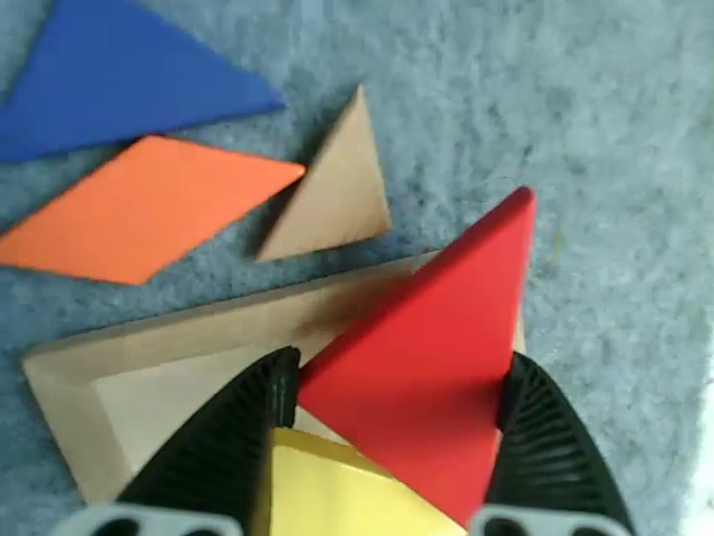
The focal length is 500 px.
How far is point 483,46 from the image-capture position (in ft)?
0.395

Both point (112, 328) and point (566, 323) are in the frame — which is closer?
point (112, 328)

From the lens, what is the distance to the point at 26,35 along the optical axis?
0.344 feet

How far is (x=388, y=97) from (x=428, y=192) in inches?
0.98

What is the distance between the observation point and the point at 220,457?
0.087 metres

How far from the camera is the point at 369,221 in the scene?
0.118 metres

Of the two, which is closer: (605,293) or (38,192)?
(38,192)

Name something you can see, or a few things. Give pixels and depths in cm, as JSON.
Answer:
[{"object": "wooden tray", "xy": [156, 334], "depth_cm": 11.8}, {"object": "yellow triangle", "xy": [336, 493], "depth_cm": 13.5}, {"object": "red triangle", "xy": [447, 313], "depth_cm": 10.3}, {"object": "tan triangle", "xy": [328, 190], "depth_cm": 11.4}]

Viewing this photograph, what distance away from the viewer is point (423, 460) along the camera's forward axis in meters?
0.121

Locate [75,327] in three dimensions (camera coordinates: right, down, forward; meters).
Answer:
(-0.072, 0.015, 0.123)

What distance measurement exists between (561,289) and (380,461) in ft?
0.222

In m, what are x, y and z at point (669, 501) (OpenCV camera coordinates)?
(0.101, 0.079, 0.169)

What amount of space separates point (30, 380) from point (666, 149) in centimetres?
16.9

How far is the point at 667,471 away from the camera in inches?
6.50

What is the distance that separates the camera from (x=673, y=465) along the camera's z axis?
165mm

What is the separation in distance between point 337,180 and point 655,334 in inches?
4.18

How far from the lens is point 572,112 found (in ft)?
0.419
